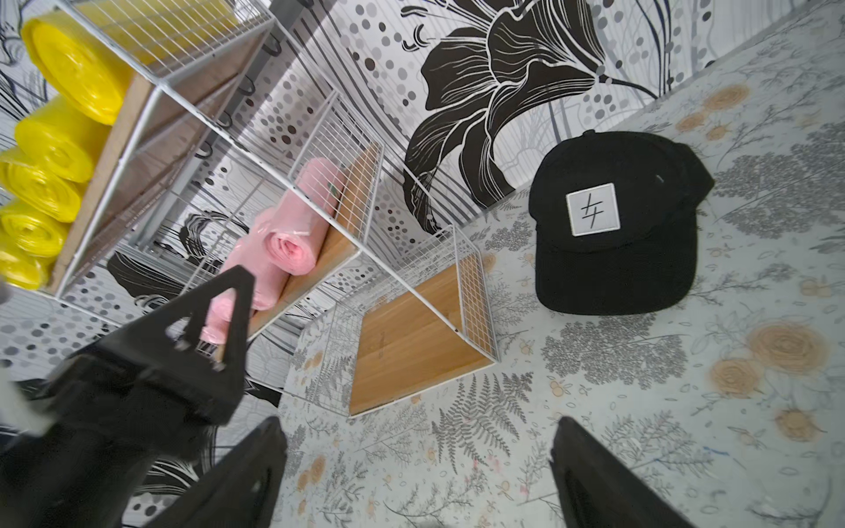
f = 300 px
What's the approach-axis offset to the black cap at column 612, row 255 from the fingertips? That'd be 24.7 cm.
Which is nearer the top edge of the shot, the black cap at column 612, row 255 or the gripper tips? The black cap at column 612, row 255 is nearer the top of the shot than the gripper tips.
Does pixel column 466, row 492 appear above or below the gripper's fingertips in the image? In the image, pixel column 466, row 492 is below the gripper's fingertips.
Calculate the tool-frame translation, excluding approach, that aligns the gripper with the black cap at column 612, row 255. Move 22.1 cm to the right and 5.6 cm down.
